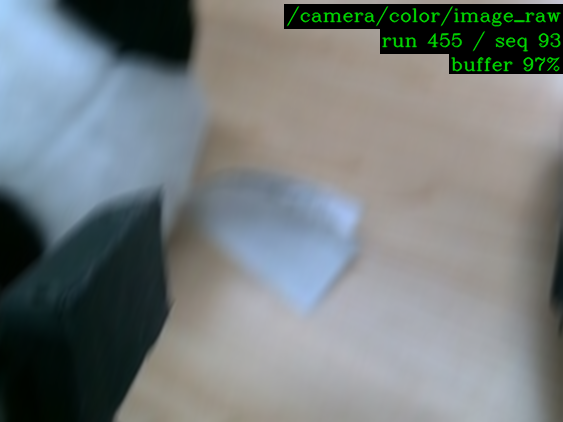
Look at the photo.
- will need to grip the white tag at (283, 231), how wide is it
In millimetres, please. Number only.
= 44
